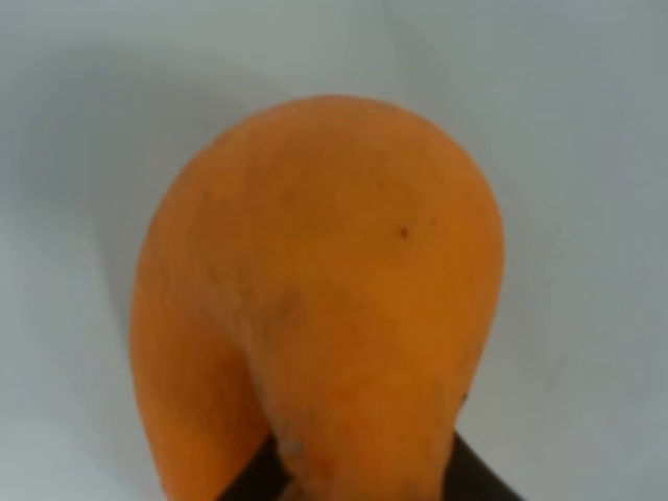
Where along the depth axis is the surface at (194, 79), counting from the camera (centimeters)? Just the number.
13.3
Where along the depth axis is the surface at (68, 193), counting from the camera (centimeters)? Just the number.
13.4
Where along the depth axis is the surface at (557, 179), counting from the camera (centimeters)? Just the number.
13.5
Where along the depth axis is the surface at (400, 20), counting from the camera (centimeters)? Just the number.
13.3
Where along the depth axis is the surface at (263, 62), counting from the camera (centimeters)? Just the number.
13.3
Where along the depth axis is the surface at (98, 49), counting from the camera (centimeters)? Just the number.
13.2
